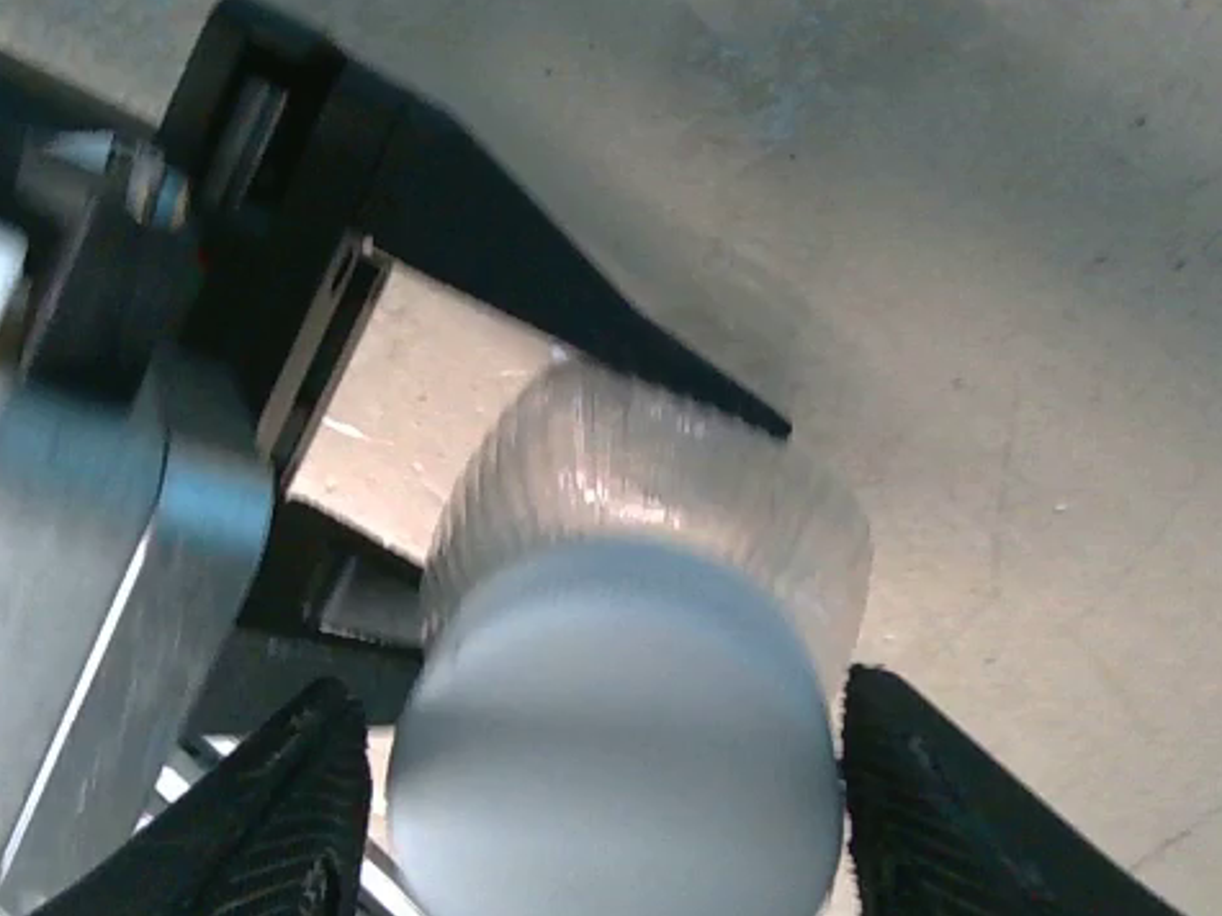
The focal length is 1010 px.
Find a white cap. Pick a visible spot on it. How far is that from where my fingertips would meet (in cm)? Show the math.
Where the fingertips would meet: at (605, 728), depth ≈ 9.6 cm
White cap: at (616, 788), depth ≈ 8.3 cm
Ahead = object depth − fingertip depth = 8.3 − 9.6 = -1.3 cm
Right of the fingertips ≈ 0.1 cm
Down from the fingertips ≈ 0.0 cm
Straight-line distance = √(ahead² + right² + down²) = √((-1.3)² + 0.1² + 0.0²) = 1.3 cm
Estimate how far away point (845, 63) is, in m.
0.303
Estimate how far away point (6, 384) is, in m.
0.077
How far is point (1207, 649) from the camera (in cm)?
27.3
